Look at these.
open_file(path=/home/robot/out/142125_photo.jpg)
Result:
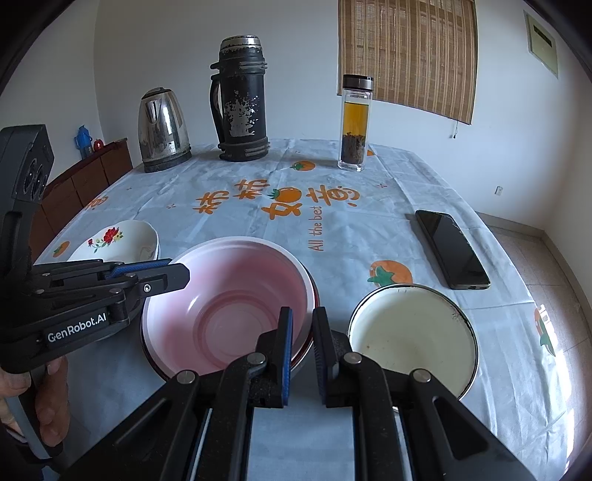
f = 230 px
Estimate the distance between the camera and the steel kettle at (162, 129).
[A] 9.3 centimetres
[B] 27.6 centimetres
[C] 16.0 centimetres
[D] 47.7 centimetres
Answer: [D] 47.7 centimetres
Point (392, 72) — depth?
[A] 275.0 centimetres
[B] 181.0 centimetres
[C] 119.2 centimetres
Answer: [C] 119.2 centimetres
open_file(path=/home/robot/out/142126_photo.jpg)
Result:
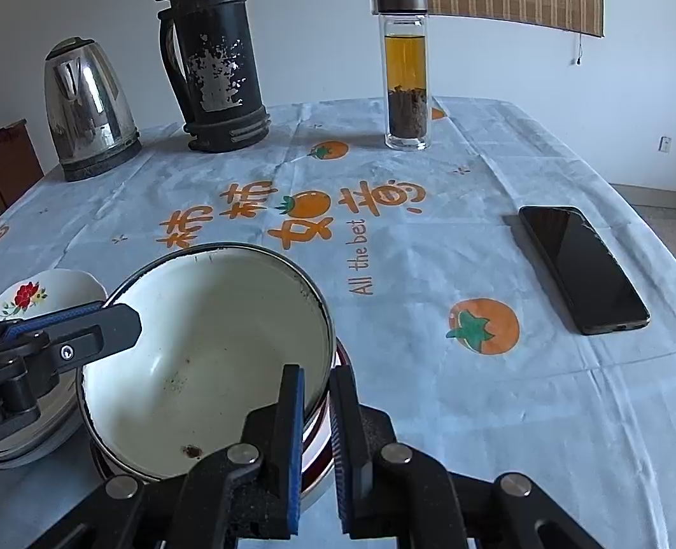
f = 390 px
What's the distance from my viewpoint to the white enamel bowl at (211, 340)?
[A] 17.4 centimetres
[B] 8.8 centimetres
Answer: [A] 17.4 centimetres
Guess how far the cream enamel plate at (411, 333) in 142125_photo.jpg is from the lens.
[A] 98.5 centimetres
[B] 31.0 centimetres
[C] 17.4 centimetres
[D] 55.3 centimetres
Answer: [C] 17.4 centimetres
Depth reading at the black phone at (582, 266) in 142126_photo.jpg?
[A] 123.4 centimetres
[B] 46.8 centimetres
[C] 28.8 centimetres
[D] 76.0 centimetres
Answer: [C] 28.8 centimetres
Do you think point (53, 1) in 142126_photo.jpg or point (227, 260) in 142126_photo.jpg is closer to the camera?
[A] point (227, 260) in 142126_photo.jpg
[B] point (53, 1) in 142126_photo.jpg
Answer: [A] point (227, 260) in 142126_photo.jpg
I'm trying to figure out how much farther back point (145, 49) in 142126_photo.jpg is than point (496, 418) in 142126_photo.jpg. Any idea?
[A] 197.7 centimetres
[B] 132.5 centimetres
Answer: [B] 132.5 centimetres
